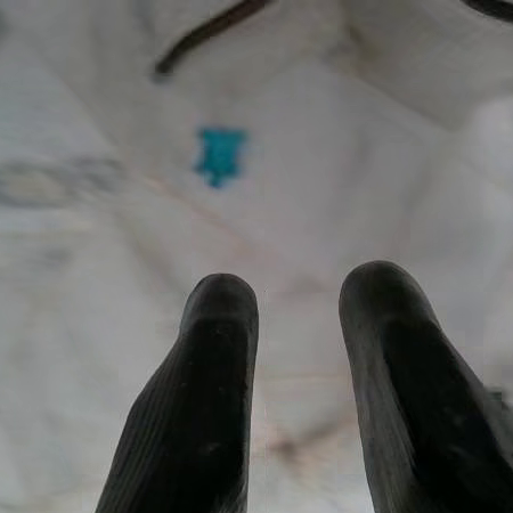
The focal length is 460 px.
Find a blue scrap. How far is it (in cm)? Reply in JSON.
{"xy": [220, 154], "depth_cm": 67.4}
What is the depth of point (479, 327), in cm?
61.7
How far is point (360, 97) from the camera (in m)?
0.705
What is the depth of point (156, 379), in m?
0.070
